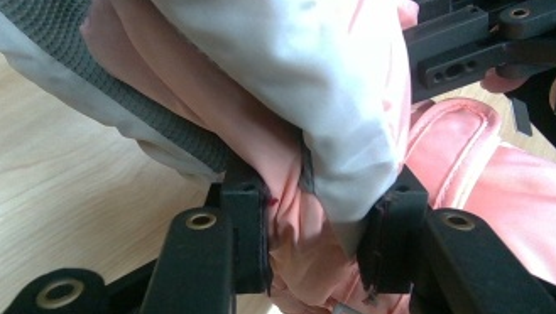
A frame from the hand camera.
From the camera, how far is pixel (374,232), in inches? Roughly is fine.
3 in

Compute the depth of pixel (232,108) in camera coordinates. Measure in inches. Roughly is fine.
3 in

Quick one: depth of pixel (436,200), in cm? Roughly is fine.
9 cm

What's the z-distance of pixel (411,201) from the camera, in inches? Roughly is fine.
3 in

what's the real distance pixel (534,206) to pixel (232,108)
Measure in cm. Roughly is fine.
8 cm

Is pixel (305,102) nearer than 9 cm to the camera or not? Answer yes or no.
yes

